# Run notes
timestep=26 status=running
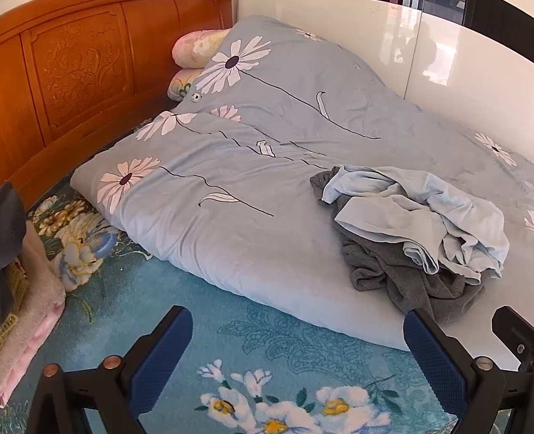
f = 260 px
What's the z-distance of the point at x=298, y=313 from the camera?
30.4 centimeters
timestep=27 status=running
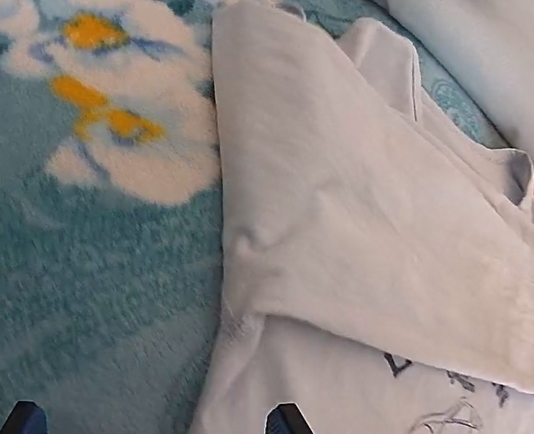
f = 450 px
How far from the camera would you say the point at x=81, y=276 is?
15.1 centimeters
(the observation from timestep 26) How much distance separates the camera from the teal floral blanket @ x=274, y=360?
28.0 centimeters
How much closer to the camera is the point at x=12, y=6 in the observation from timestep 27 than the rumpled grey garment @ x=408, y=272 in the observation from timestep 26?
10.0 centimeters
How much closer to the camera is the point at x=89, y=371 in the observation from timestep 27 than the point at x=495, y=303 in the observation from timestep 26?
11.8 centimeters
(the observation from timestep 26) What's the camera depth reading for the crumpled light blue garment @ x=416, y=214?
31.1 centimeters
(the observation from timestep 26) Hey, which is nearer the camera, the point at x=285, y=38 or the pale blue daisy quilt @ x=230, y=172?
the pale blue daisy quilt @ x=230, y=172
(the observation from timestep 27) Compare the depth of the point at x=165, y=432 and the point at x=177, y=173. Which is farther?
the point at x=177, y=173
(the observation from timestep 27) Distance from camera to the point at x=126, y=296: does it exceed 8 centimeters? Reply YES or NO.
YES
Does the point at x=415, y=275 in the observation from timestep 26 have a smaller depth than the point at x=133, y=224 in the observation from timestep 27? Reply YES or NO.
NO
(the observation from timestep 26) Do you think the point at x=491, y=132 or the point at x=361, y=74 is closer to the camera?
the point at x=361, y=74
